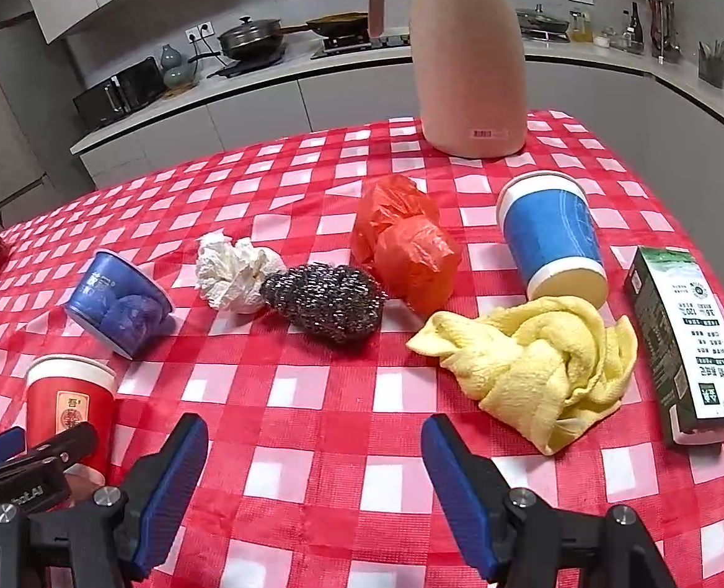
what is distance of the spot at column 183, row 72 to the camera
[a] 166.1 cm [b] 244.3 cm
a
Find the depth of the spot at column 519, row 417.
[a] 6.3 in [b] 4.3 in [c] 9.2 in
a
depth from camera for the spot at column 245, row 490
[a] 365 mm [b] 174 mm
b
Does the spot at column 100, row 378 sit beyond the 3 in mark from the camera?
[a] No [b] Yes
b
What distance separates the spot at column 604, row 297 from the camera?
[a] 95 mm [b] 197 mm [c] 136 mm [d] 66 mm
b
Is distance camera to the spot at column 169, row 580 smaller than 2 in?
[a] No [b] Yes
a
